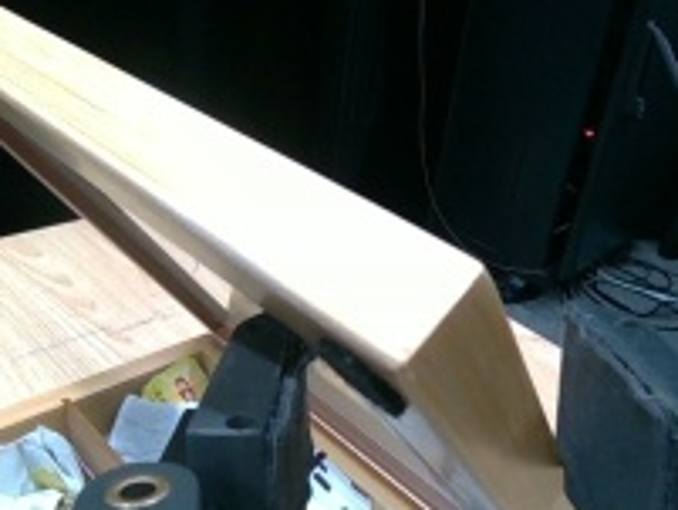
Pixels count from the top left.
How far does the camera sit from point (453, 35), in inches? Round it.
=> 65 in
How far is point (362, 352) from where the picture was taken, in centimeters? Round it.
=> 7 cm
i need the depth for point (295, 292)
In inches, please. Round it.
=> 3 in
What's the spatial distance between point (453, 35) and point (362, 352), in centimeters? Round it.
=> 168 cm
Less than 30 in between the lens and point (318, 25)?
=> nope
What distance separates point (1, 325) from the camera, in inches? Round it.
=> 19 in
